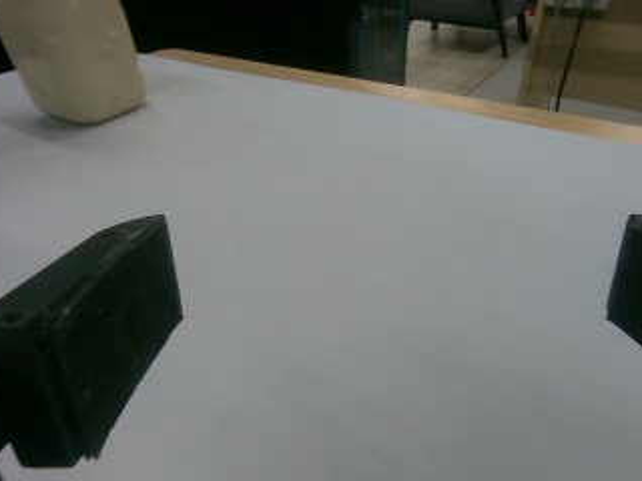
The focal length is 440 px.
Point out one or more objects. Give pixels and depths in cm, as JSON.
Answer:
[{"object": "cup", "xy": [67, 55], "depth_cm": 37.8}]

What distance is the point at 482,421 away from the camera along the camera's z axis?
162mm

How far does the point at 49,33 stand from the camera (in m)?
0.367

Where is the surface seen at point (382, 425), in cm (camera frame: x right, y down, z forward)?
(2.4, 7.1, 16.5)

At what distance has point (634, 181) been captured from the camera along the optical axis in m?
0.287

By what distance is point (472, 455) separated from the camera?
0.498ft

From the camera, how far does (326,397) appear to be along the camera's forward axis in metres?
0.177

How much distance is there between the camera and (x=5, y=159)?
37.2cm

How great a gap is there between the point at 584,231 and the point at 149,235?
25.1cm

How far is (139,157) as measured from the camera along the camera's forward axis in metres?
0.363

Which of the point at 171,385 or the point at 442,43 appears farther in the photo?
the point at 442,43

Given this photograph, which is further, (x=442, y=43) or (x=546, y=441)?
(x=442, y=43)

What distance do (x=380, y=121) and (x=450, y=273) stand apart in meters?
0.211

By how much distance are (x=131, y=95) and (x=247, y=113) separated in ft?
0.362

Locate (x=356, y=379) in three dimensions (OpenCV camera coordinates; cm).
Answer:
(1.5, 5.9, 18.3)

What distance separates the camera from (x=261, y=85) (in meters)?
0.494

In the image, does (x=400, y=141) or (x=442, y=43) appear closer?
(x=400, y=141)

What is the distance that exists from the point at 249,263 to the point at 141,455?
4.31 inches
